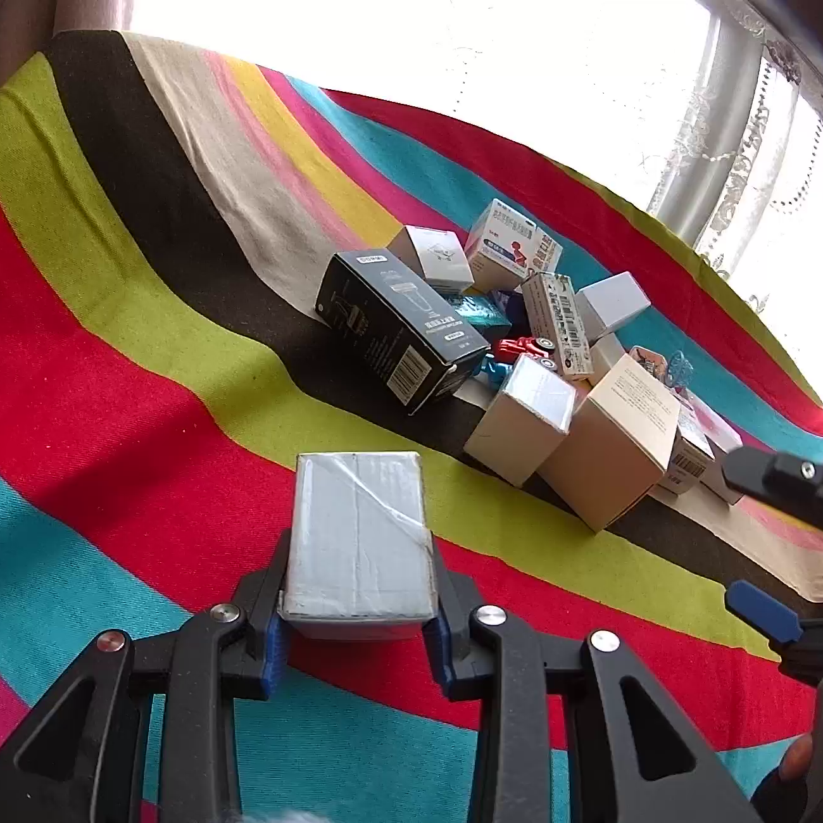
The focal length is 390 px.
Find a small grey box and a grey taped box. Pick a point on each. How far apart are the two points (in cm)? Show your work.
Small grey box: at (527, 421), depth ≈ 14.8 cm
Grey taped box: at (359, 532), depth ≈ 9.3 cm
Difference across the image ≈ 7.5 cm
Depth difference = 14.8 - 9.3 = 5.5 cm
Straight-line distance = √(difference across the image² + depth difference²) = √(7.5² + 5.5²) = 9.3 cm
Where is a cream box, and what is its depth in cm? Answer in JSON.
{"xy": [612, 437], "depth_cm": 14.0}
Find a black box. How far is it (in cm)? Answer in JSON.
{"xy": [400, 333], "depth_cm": 17.0}
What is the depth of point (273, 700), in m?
0.095
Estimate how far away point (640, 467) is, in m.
0.134
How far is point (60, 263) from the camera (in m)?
0.112
